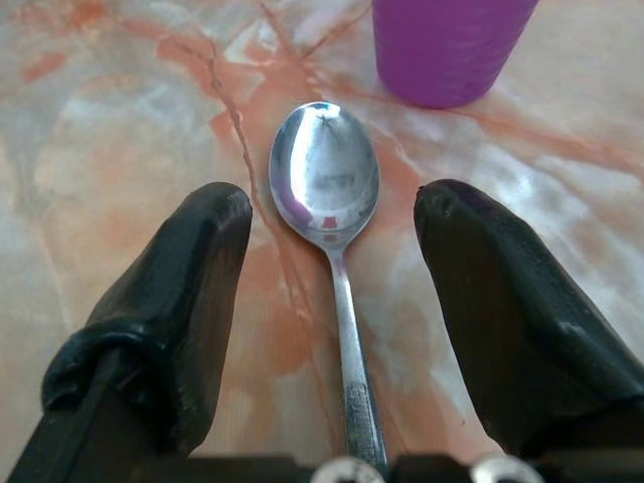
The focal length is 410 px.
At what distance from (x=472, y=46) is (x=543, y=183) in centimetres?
5.5

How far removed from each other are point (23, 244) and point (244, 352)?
0.089 meters

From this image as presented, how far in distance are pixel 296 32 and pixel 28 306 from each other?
0.173m

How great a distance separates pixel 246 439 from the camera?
0.106m

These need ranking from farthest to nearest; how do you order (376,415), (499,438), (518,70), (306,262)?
(518,70) > (306,262) > (376,415) > (499,438)

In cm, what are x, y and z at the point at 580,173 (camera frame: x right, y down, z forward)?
(9.0, -2.2, 14.3)

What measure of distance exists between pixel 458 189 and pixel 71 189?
0.463ft

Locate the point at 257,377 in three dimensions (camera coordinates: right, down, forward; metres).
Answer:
(-0.018, 0.040, 0.114)

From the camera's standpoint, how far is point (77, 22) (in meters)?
0.234

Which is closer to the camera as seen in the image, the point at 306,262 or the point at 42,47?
the point at 306,262

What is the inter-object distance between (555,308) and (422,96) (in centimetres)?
12.6

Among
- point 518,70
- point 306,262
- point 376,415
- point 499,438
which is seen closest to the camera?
point 499,438

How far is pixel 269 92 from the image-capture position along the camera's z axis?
0.607 feet

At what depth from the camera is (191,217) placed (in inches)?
2.88

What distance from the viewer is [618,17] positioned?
0.674 ft

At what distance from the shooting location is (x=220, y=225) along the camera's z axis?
7.7 centimetres

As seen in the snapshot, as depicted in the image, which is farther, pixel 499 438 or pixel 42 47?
pixel 42 47

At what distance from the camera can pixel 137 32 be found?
0.223 metres

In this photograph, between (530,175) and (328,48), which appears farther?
(328,48)

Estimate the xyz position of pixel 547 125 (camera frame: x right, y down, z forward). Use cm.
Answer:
(8.8, -4.3, 15.9)

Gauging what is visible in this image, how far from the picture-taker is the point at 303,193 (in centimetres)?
13.9

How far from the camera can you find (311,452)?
103 millimetres

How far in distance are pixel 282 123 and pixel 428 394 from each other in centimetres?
10.7
